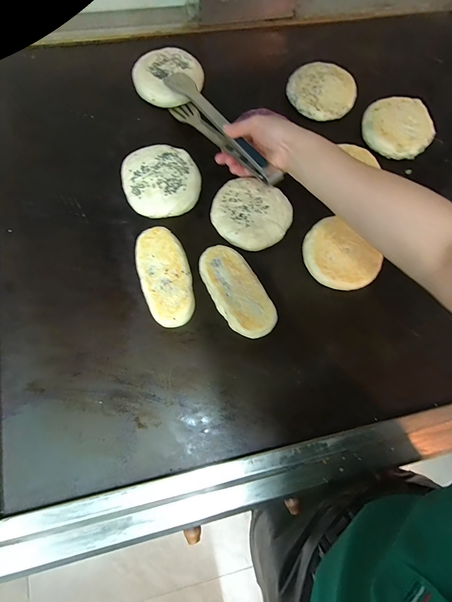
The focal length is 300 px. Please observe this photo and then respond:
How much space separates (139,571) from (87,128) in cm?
145.7

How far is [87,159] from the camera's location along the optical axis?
49.2cm

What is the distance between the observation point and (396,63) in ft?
1.99

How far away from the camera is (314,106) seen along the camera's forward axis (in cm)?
53.9

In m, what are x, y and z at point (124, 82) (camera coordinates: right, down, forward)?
(-0.182, -0.394, 0.540)

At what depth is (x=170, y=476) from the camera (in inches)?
15.02

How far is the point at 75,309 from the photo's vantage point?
0.43m

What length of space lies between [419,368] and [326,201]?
284 millimetres

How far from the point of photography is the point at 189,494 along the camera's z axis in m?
0.38

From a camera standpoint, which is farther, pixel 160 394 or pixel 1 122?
pixel 1 122

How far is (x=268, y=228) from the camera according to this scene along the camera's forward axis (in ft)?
1.50

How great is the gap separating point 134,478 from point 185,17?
2.740 feet

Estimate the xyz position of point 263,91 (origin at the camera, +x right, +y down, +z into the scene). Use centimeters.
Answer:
(7.4, -41.6, 59.5)

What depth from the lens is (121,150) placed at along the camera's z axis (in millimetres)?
504

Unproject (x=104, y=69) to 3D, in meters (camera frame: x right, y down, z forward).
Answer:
(-0.219, -0.419, 0.543)

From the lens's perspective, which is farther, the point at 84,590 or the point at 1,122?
the point at 84,590

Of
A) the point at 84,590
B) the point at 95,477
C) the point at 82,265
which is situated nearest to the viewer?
the point at 95,477

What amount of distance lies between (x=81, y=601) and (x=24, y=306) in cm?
135.4

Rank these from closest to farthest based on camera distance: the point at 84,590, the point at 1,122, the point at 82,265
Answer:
the point at 82,265
the point at 1,122
the point at 84,590

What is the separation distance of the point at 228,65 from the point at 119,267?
49.1 cm

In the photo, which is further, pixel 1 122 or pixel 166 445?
pixel 1 122

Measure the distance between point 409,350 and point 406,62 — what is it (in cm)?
58.6

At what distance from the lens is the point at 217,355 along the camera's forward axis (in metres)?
0.42
